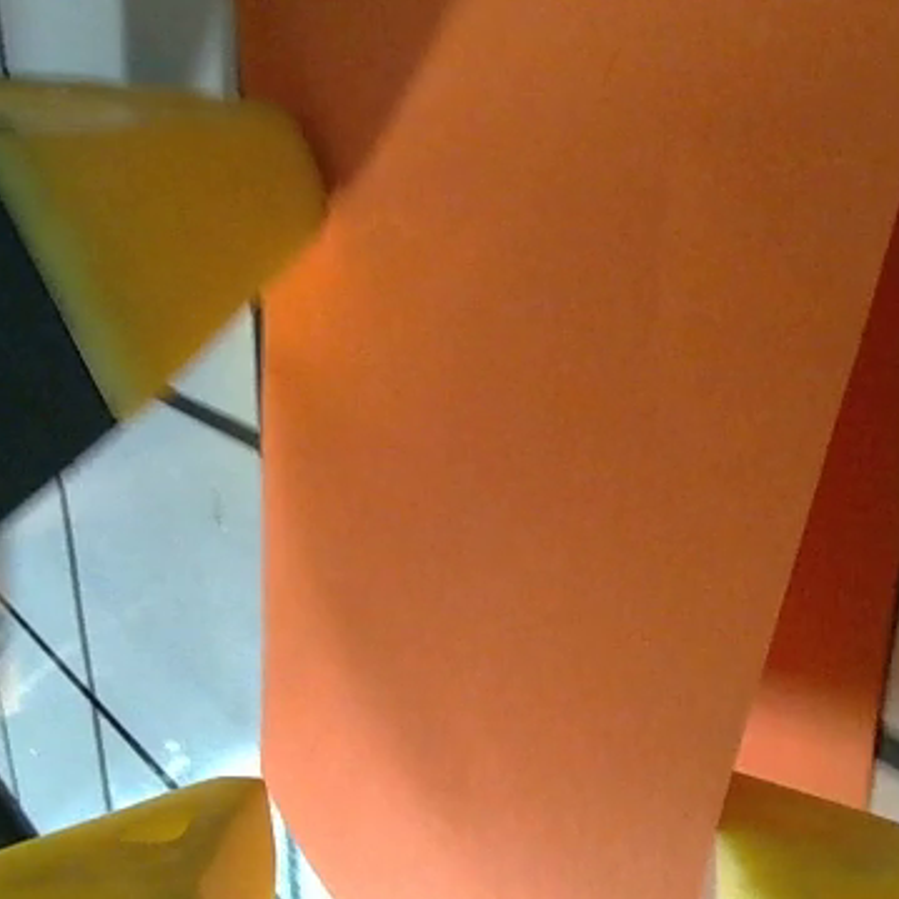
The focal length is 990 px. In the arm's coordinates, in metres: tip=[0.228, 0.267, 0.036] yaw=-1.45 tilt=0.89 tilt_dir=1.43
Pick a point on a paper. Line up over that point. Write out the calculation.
Paper: at (567, 477)
Where the gripper would land: (610, 743)
Offset right in the picture ≈ -0.008 m
Offset up in the picture ≈ 0.028 m
Picture right, in the arm's axes = (cos(yaw), sin(yaw)) = (cos(-1.45), sin(-1.45)) = (0.121, -0.993)
Picture up, in the arm's axes = (-sin(yaw), cos(yaw)) = (0.993, 0.121)
Move = offset right × picture right + offset up × picture up = -0.008 × (0.121, -0.993) + 0.028 × (0.993, 0.121) = (0.027, 0.011) m
New position = tip + move = (0.228, 0.267) + (0.027, 0.011) = (0.255, 0.278) m
Length of the move = √(0.027² + 0.011²) = 0.029 m
Lined up before moving (within 0.02 m)? 0.029 ≥ 0.02, so no
